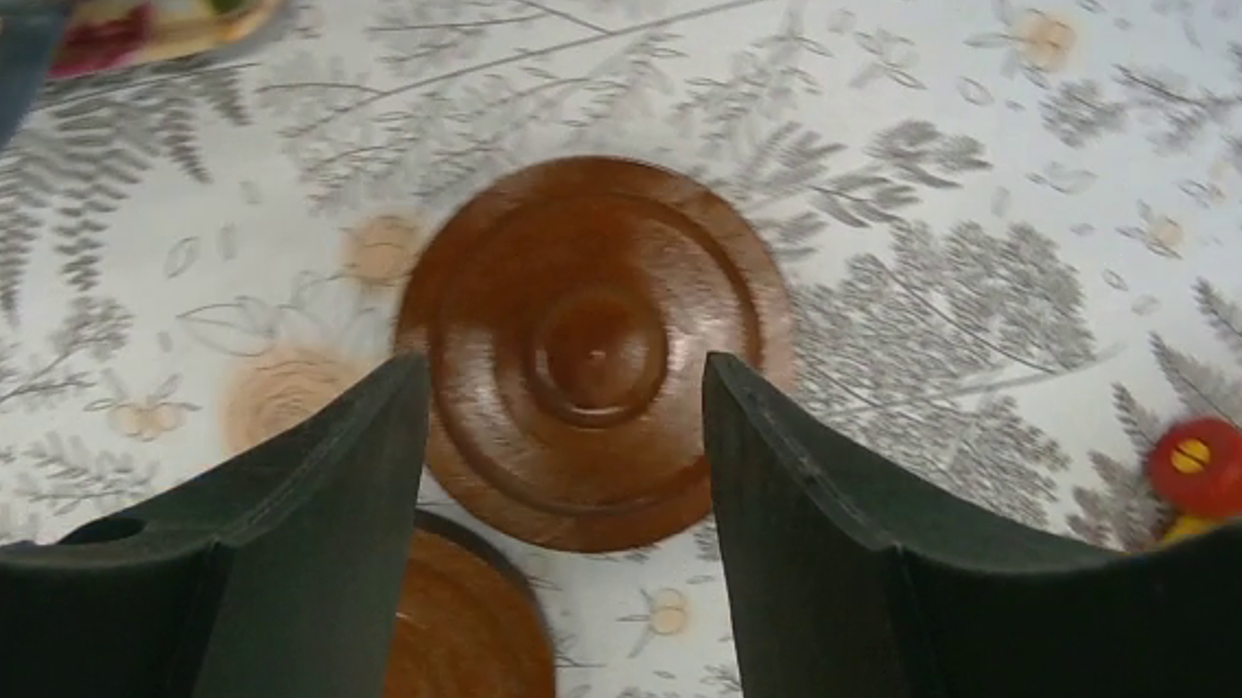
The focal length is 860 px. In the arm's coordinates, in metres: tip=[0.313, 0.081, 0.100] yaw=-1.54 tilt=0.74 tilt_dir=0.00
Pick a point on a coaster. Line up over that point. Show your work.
Coaster: pixel (567, 307)
Going straight down, the gripper lands at: (558, 293)
Offset right in the image ≈ 0.003 m
Offset up in the image ≈ -0.003 m
Image right, in the arm's axes = (cos(yaw), sin(yaw)) = (cos(-1.54), sin(-1.54)) = (0.031, -1.000)
Image up, in the arm's axes = (-sin(yaw), cos(yaw)) = (1.000, 0.031)
Move = offset right × image right + offset up × image up = 0.003 × (0.031, -1.000) + (-0.003) × (1.000, 0.031) = (-0.003, -0.003) m
Goal = tip + move = (0.313, 0.081) + (-0.003, -0.003) = (0.310, 0.078) m
Distance to move = √((-0.003)² + (-0.003)²) = 0.004 m
Lined up to begin with (within 0.02 m)? 0.004 < 0.02, so yes
